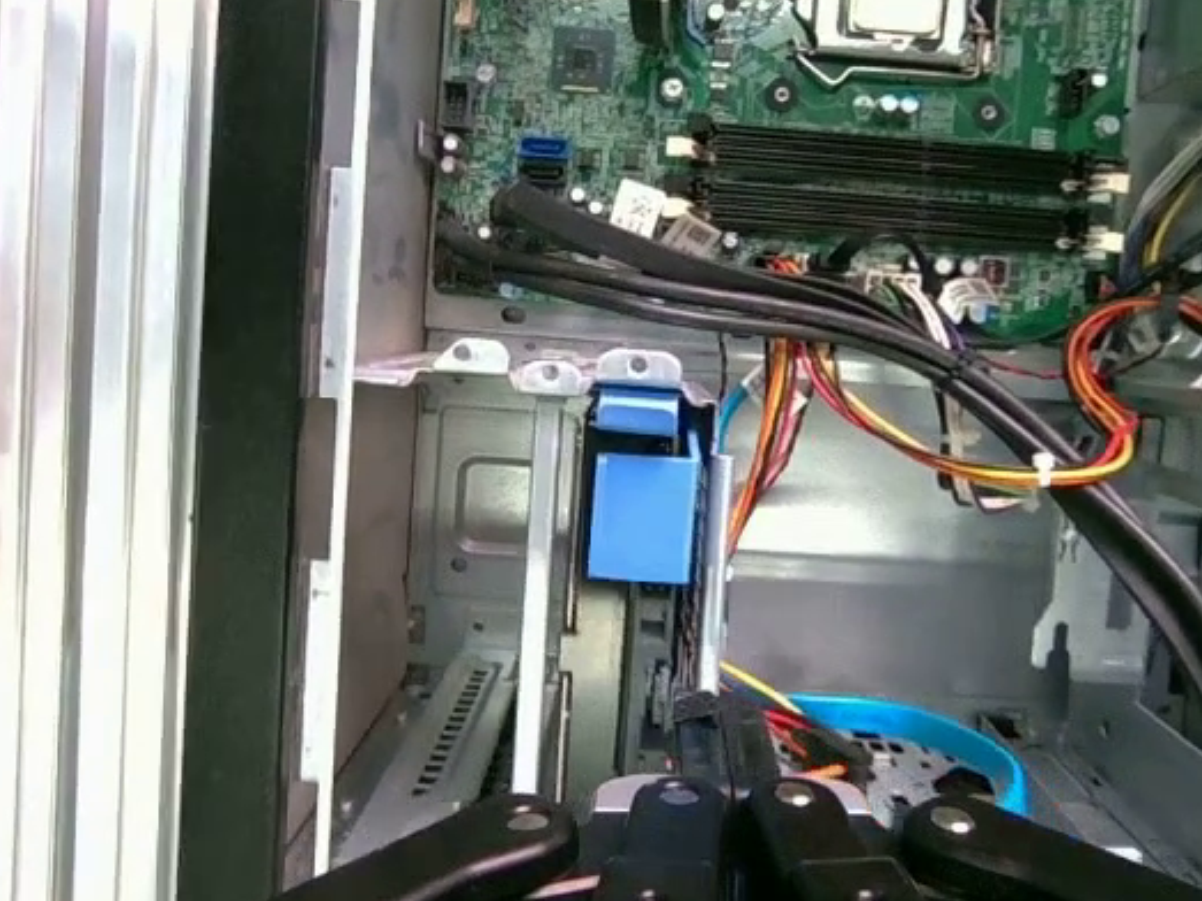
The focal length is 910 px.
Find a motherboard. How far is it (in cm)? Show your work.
Position in the image: (826, 37)
Opposite edges: (446, 24), (1129, 76)
Size in the image = √((1129 − 446)² + (76 − 24)²) = 685 px
True size ≈ 24.8 cm
Distance from the camera = focal length × true size / size in the image = 910 × 24.8 / 685 = 32.9 cm
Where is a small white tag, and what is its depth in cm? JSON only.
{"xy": [635, 212], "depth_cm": 25.8}
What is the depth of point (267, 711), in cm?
17.3
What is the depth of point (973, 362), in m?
0.268
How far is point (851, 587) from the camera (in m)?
0.353
